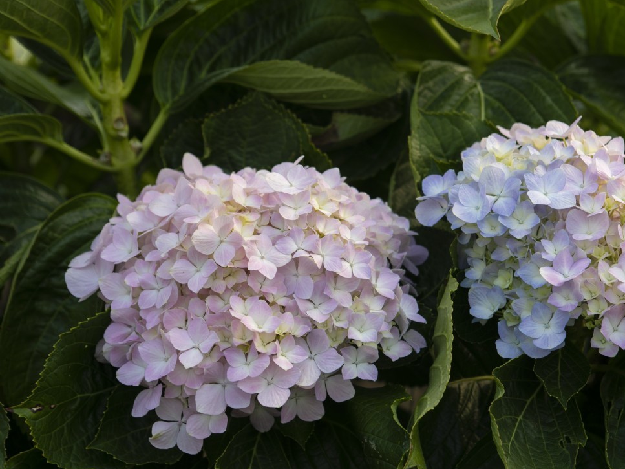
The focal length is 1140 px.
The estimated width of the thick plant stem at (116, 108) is 0.5 inches.
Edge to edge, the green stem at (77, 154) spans 0.2 inches.
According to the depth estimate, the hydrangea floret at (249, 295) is 20.6 inches from the camera.
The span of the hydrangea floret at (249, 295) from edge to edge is 6.2 inches.
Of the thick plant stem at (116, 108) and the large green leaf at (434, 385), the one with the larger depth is the thick plant stem.
